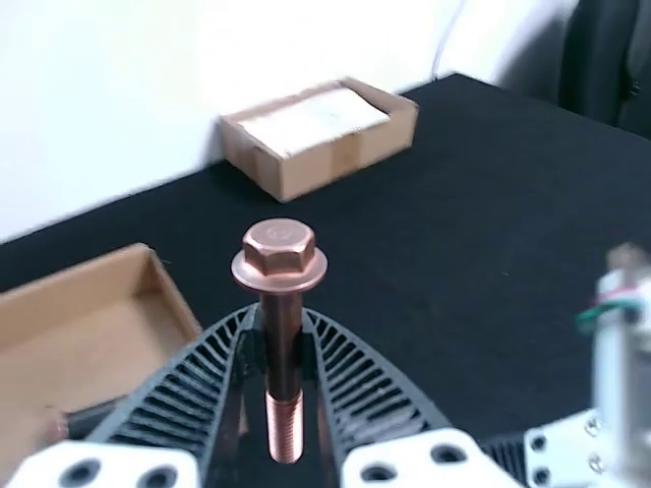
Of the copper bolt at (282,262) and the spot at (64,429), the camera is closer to the copper bolt at (282,262).
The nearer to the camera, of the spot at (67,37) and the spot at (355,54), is the spot at (67,37).
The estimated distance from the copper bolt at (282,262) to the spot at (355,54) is 67.8 cm.
